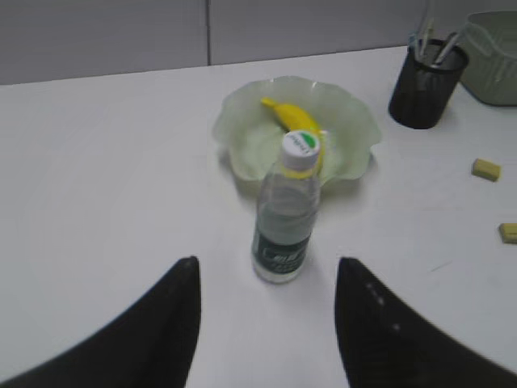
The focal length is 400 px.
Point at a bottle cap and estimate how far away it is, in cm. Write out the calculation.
Pixel: (300, 145)
Endpoints: (298, 171), (302, 130)
Span in pixels = √((302 - 298)² + (171 - 130)²) = 41 px
Actual span ≈ 3.4 cm
Distance from the camera = focal length × actual span / span in pixels = 400 × 3.4 / 41 = 33.2 cm
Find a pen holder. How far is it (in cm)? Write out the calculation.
Pixel: (424, 88)
Endpoints: (401, 71), (450, 95)
Span in pixels = √((450 - 401)² + (95 - 71)²) = 55 px
Actual span ≈ 7.5 cm
Distance from the camera = focal length × actual span / span in pixels = 400 × 7.5 / 55 = 54.5 cm
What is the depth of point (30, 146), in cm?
54.2
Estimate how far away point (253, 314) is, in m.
0.387
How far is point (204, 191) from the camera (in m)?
0.494
